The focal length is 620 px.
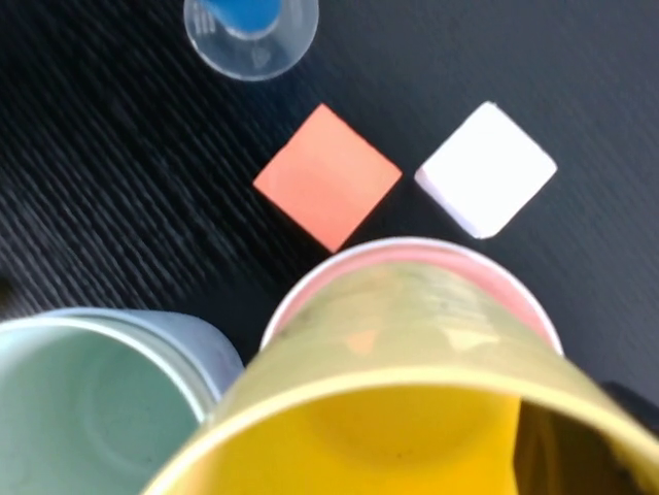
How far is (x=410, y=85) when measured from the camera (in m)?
0.25

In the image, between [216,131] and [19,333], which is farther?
[216,131]

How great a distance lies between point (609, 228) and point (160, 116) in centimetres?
18.8

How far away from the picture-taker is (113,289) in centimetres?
25.7

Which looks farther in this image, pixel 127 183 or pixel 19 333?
pixel 127 183

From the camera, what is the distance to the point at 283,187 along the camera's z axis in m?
0.21

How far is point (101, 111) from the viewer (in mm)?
256

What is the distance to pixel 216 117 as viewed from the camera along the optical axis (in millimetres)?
255

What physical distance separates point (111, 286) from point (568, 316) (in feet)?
0.61

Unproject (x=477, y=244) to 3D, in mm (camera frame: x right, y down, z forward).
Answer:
(64, -4, 254)

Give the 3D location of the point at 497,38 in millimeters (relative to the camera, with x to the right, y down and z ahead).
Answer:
(71, -87, 254)

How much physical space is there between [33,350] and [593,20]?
0.784 feet

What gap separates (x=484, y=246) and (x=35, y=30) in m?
0.20

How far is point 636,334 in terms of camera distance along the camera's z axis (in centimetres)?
25.3

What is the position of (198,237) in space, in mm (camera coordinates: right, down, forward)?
(-51, -7, 256)

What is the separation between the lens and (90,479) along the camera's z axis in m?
0.21

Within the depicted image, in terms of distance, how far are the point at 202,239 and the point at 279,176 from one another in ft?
0.19

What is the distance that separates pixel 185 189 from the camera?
256 mm

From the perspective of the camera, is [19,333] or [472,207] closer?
[19,333]

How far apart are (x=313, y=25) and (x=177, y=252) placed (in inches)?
4.23

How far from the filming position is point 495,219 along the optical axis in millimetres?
225
